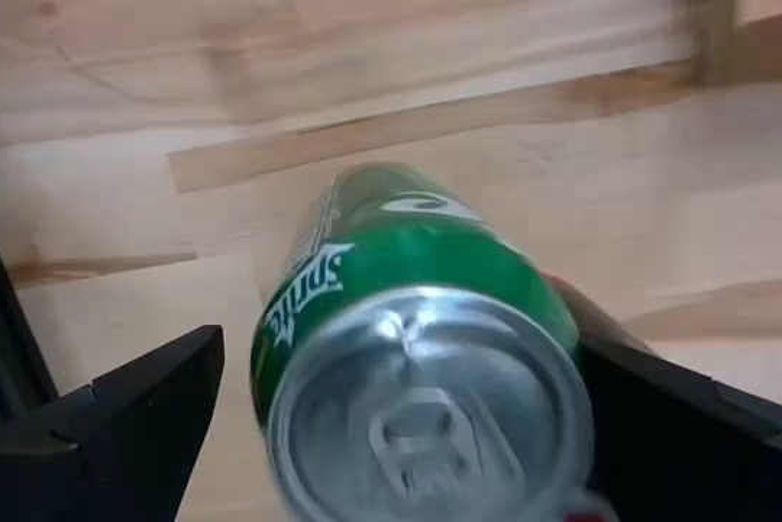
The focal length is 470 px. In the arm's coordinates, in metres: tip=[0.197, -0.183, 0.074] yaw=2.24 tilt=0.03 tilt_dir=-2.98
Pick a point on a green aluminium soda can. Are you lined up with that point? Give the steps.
Green aluminium soda can: at (423, 363)
Spot straight below the gripper: (389, 346)
Offset right in the picture: about 0.002 m
Offset up in the picture: about 0.015 m, after correcting for the viewing angle (in raw pixels, the point is below the landing spot)
Picture right, in the arm's axes = (cos(yaw), sin(yaw)) = (cos(2.24), sin(2.24)) = (-0.620, 0.784)
Picture up, in the arm's axes = (-sin(yaw), cos(yaw)) = (-0.784, -0.620)
Move = offset right * picture right + offset up * picture up = 0.002 * (-0.620, 0.784) + 0.015 * (-0.784, -0.620) = (-0.013, -0.008) m
Goal = tip + move = (0.197, -0.183) + (-0.013, -0.008) = (0.184, -0.191) m
Distance to move = sqrt((-0.013)^2 + (-0.008)^2) = 0.015 m
Lined up (within 0.02 m)? 0.015 < 0.02, so yes
